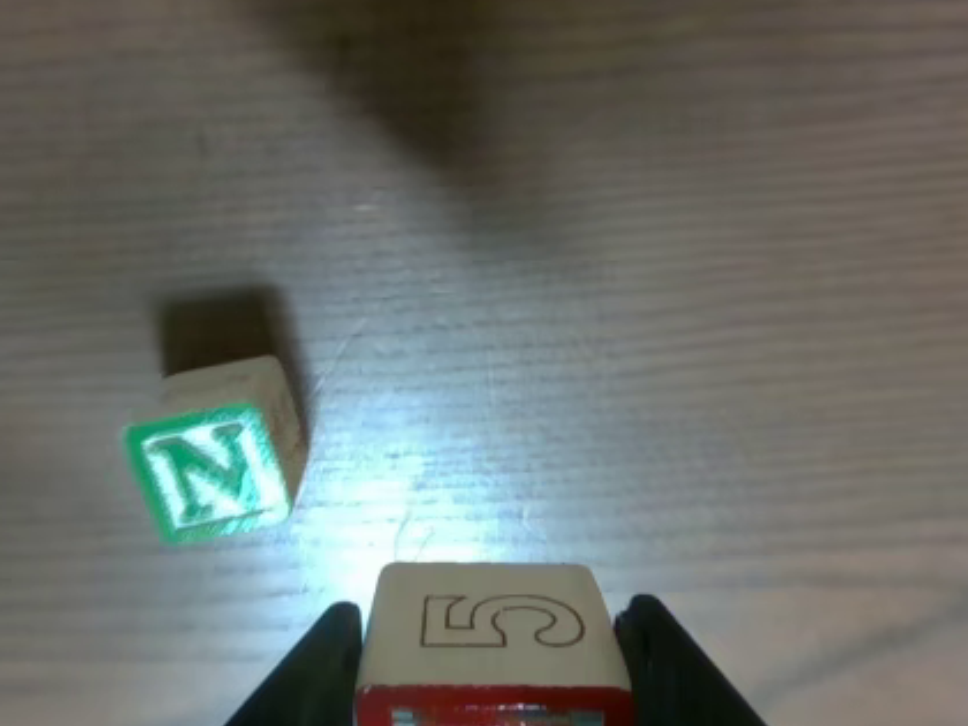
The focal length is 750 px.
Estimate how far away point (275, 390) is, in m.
0.175
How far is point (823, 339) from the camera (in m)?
0.195
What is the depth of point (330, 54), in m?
0.162
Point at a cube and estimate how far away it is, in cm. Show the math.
Pixel: (496, 711)
Endpoints: (358, 679), (628, 679)
Size in the image = 628 - 358 = 270 px
Physical size: about 2.8 cm
Depth = focal length * physical size / size in the image = 750 * 2.8 / 270 = 7.8 cm
